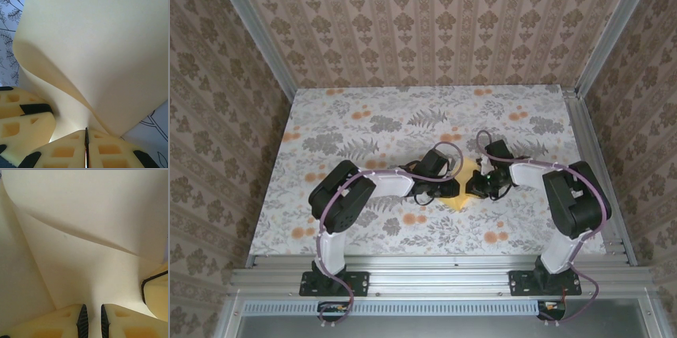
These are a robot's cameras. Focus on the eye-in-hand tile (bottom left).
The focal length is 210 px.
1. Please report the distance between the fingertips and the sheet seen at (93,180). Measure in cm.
Distance is 6.1 centimetres.
